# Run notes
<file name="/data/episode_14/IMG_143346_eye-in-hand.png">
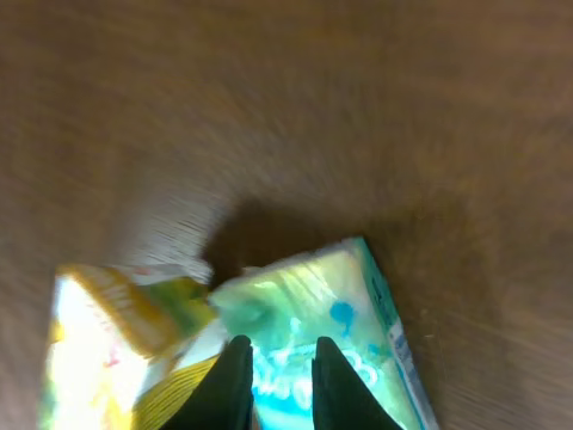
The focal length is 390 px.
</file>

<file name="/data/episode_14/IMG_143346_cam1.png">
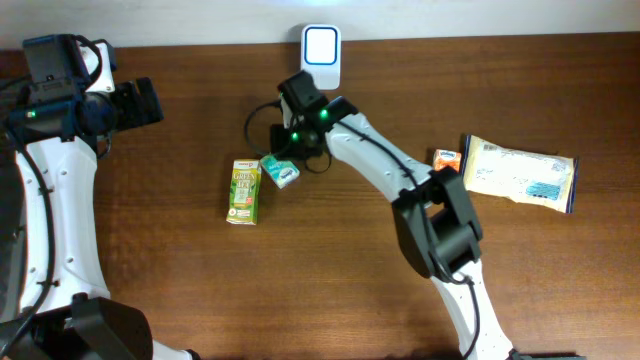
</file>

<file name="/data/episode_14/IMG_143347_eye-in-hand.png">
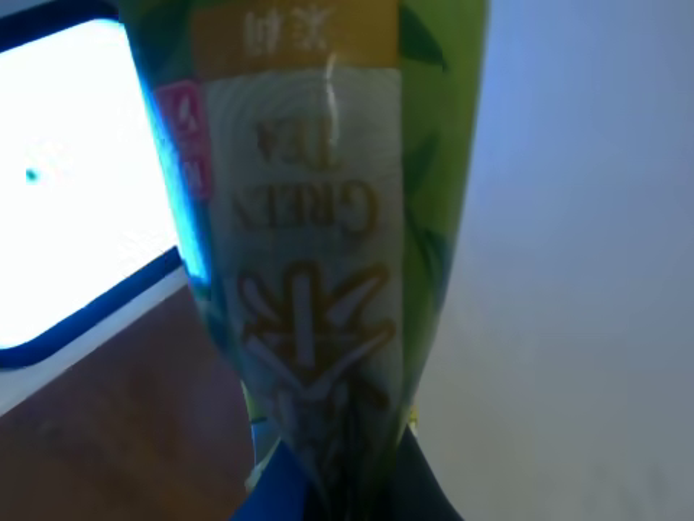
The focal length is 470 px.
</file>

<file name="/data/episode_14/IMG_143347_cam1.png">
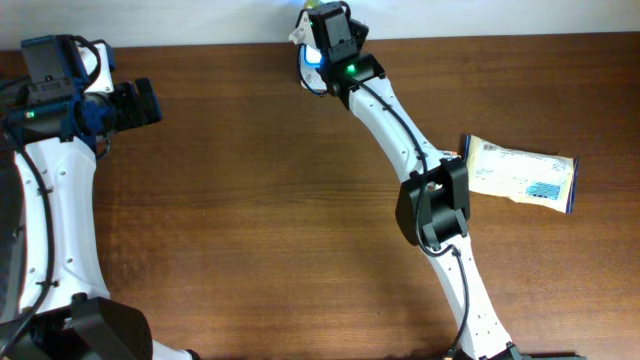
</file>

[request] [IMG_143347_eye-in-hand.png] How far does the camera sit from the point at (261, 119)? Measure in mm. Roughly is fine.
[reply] 61 mm
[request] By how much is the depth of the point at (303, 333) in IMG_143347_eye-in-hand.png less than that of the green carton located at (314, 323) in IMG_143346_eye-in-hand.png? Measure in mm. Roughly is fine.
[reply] 47 mm
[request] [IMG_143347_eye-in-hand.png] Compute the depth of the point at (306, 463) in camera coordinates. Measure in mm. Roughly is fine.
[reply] 68 mm
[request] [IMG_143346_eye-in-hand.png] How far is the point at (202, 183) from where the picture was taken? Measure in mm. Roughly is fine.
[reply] 162 mm
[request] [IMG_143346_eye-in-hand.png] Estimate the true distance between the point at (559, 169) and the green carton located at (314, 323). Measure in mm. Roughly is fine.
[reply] 80 mm
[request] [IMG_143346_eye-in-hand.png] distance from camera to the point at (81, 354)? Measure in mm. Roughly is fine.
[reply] 127 mm
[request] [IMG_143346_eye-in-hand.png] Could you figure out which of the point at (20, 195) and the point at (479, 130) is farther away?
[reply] the point at (20, 195)
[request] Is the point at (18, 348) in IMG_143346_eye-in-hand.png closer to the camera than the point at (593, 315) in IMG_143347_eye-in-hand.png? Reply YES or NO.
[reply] NO
